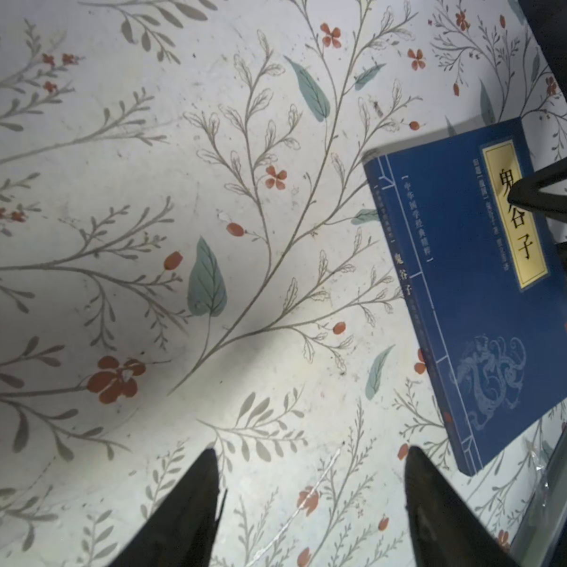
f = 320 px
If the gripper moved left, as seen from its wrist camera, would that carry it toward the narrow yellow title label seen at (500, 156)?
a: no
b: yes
a
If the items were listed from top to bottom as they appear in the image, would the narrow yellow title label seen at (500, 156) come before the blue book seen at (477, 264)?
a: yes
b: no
a
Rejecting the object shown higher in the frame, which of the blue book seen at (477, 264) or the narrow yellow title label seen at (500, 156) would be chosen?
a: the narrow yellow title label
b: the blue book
b
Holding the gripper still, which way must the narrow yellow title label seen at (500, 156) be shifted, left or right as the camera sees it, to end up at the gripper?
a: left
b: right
a
